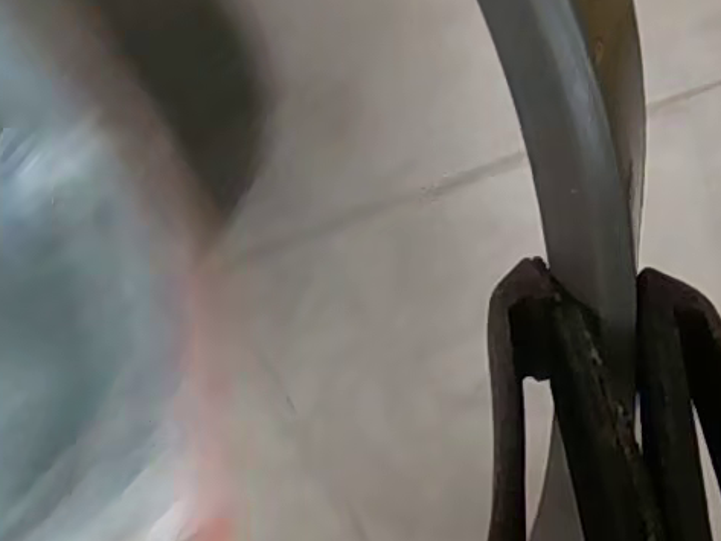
Estimate the real-world distance between the point at (479,179) and the point at (368,256).
A: 141 mm
B: 85 mm
C: 234 mm
D: 388 mm
B
Estimate the camera's range to the point at (368,256).
A: 876 mm
B: 610 mm
B
Find the distance between the point at (400,433) and the camera.
A: 1358 mm
B: 2816 mm
C: 655 mm
C
Report the depth value at the point at (467,174).
A: 1001 mm
B: 1733 mm
C: 2999 mm
D: 578 mm
D
For this image, determine the depth of the point at (479,179).
A: 1189 mm
B: 137 mm
C: 579 mm
D: 282 mm
C
distance camera the point at (381,476)
A: 1367 mm
B: 957 mm
C: 670 mm
C
